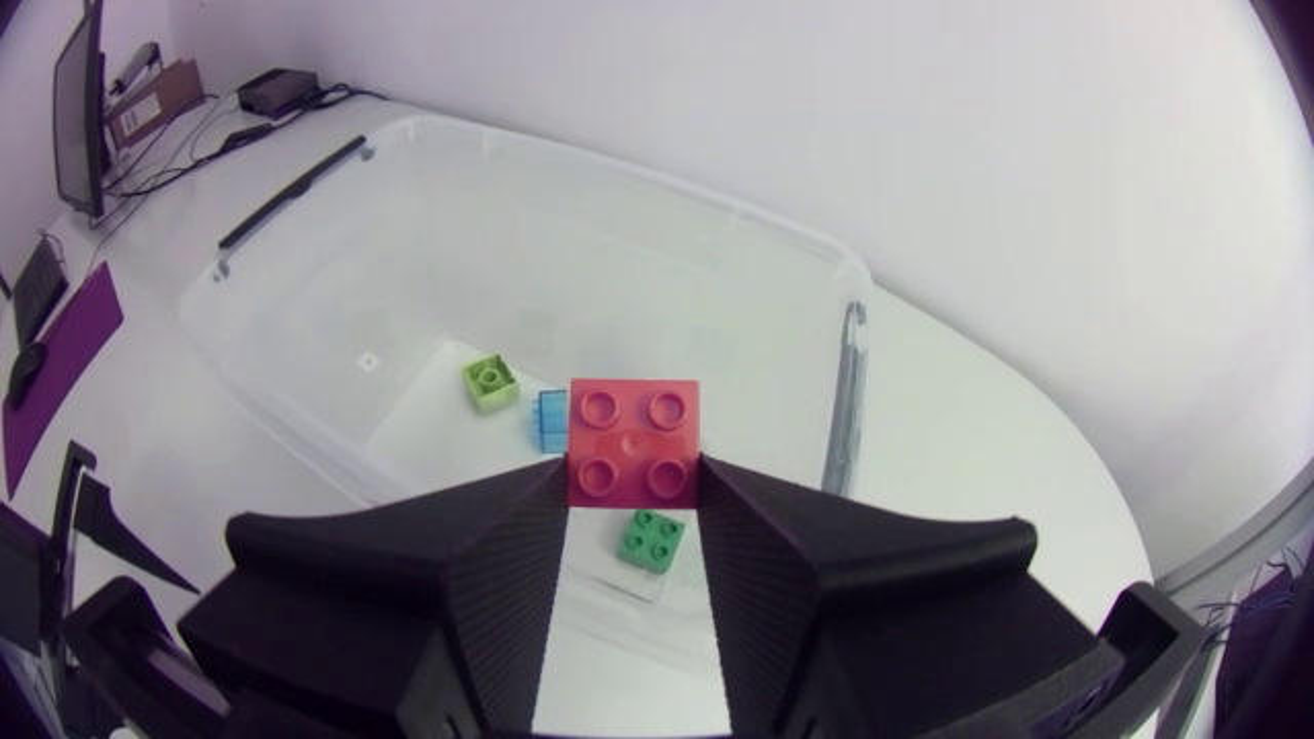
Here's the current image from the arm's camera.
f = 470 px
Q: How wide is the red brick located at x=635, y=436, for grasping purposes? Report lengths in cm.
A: 3.0 centimeters
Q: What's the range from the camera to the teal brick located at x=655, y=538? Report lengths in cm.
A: 26.0 centimeters
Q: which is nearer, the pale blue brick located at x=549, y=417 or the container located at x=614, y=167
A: the container
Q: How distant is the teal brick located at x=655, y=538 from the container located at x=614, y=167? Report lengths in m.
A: 0.208 meters
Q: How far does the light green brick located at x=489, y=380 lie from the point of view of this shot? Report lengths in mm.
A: 322 millimeters
